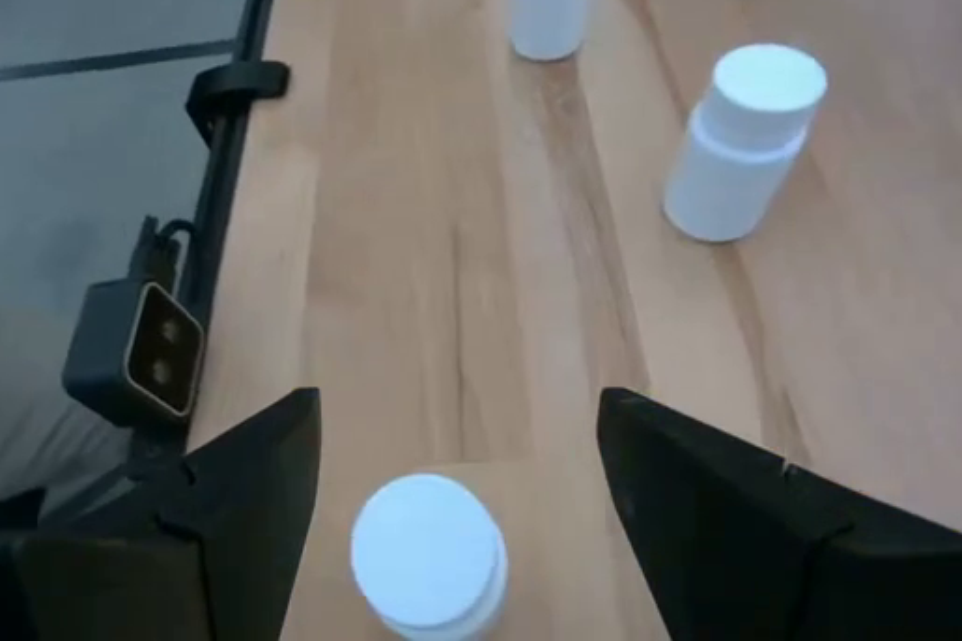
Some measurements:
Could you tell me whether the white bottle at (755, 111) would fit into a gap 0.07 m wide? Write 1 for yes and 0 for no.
1
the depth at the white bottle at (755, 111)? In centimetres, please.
21 cm
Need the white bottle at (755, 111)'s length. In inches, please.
3 in
